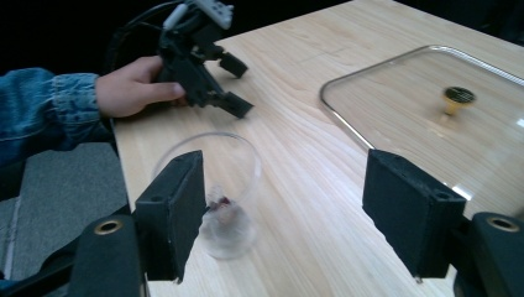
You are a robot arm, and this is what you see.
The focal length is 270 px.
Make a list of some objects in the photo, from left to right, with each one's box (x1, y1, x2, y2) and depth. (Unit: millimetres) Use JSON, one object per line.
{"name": "clear tray", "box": [320, 46, 524, 215], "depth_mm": 345}
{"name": "small gold cylinder", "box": [442, 87, 476, 115], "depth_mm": 304}

